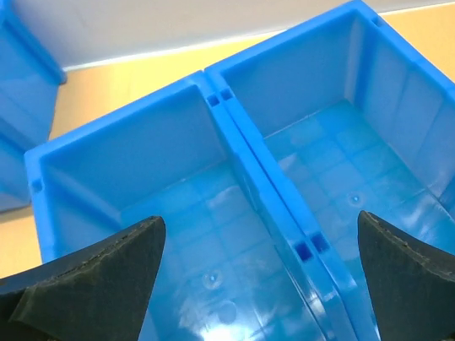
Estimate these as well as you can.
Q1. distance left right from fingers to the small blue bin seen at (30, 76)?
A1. left 287 mm

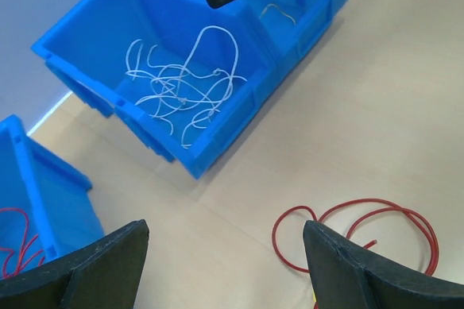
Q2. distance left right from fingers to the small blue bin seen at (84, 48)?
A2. left 186 mm

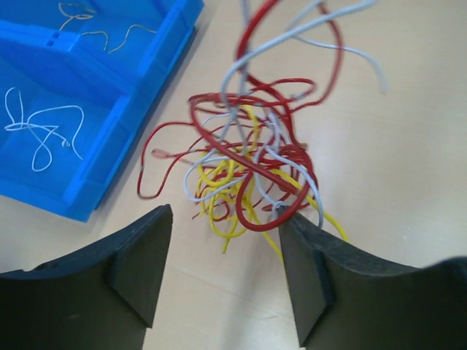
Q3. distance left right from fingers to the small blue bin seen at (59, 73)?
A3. left 197 mm

